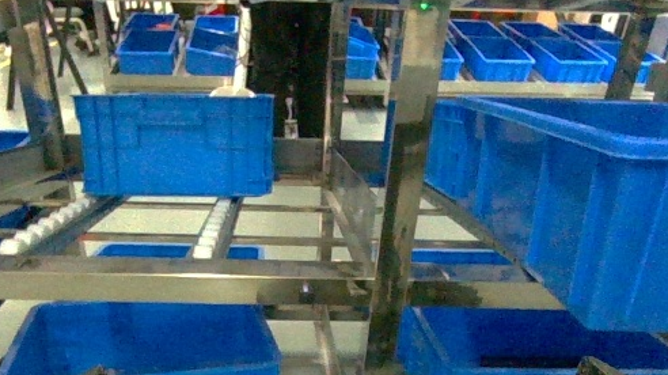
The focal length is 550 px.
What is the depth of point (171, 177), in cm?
87.9
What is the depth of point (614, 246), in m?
0.461
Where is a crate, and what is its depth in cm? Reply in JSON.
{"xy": [151, 144], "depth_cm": 86.1}
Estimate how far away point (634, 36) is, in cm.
116.8
